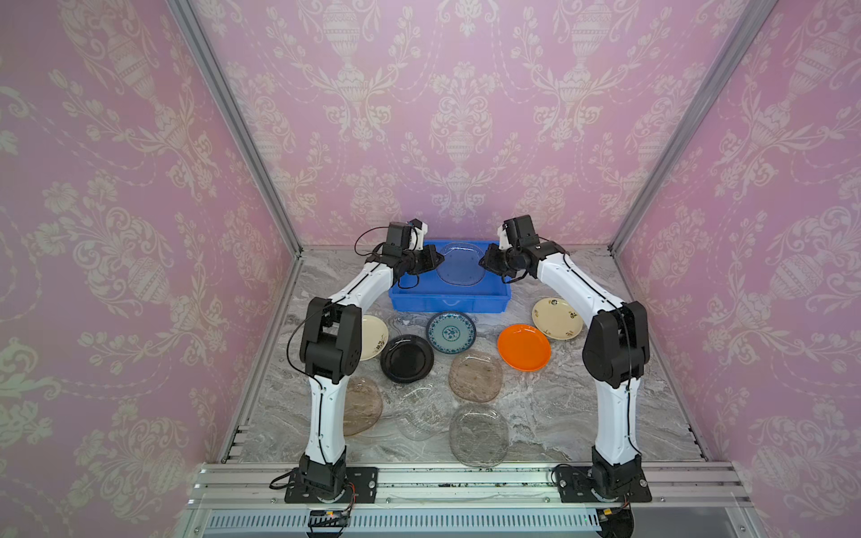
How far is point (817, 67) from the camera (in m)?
0.612
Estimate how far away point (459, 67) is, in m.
0.808
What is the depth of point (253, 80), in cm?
83.5
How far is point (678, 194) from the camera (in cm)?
95.7
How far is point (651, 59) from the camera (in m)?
0.791
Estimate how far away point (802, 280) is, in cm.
63.5
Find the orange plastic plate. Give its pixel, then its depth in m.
(523, 347), 0.961 m
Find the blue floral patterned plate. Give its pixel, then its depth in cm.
(453, 332), 100.6 cm
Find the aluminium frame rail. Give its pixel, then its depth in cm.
(414, 501), 73.9 cm
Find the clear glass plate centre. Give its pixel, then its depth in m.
(423, 413), 0.862 m
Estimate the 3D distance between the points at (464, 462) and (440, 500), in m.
0.095
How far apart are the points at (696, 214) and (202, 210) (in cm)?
125.9
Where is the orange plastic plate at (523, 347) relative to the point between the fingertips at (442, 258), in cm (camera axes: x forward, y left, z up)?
-3.0, -23.4, -25.8
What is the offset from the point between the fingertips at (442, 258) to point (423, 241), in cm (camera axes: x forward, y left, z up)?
-7.9, 5.5, 4.2
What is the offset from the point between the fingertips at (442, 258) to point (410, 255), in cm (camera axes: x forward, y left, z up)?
-12.6, 8.7, 0.0
